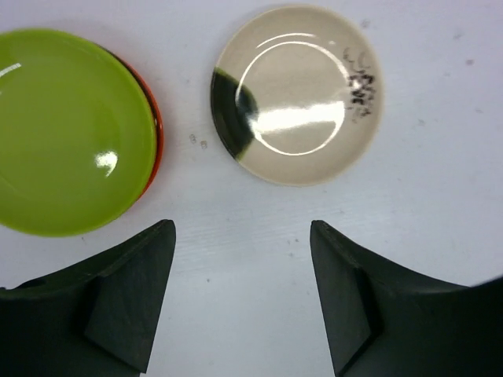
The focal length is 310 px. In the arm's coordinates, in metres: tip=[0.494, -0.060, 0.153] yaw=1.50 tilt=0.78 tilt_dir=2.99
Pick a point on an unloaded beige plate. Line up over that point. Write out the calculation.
Unloaded beige plate: pixel (298, 94)
Going straight down, the gripper lands at: (236, 193)
Error right in the image ≈ 0.057 m
Error up in the image ≈ 0.091 m
Image right, in the arm's axes = (cos(yaw), sin(yaw)) = (cos(1.50), sin(1.50)) = (0.071, 0.997)
Image up, in the arm's axes = (-sin(yaw), cos(yaw)) = (-0.997, 0.071)
Move = error right × image right + error up × image up = 0.057 × (0.071, 0.997) + 0.091 × (-0.997, 0.071) = (-0.087, 0.063) m
Goal = tip + move = (0.494, -0.060) + (-0.087, 0.063) = (0.407, 0.003) m
Distance to move = √((-0.087)² + 0.063²) = 0.107 m
Lined up before the move (within 0.02 m)? 0.107 ≥ 0.02, so no
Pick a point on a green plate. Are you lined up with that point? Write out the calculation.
Green plate: pixel (67, 129)
Going straight down, the gripper lands at: (236, 193)
Error right in the image ≈ -0.137 m
Error up in the image ≈ 0.057 m
Image right, in the arm's axes = (cos(yaw), sin(yaw)) = (cos(1.50), sin(1.50)) = (0.071, 0.997)
Image up, in the arm's axes = (-sin(yaw), cos(yaw)) = (-0.997, 0.071)
Move = error right × image right + error up × image up = -0.137 × (0.071, 0.997) + 0.057 × (-0.997, 0.071) = (-0.067, -0.133) m
Goal = tip + move = (0.494, -0.060) + (-0.067, -0.133) = (0.427, -0.193) m
Distance to move = √((-0.067)² + (-0.133)²) = 0.149 m
Lined up (within 0.02 m)? 0.149 ≥ 0.02, so no
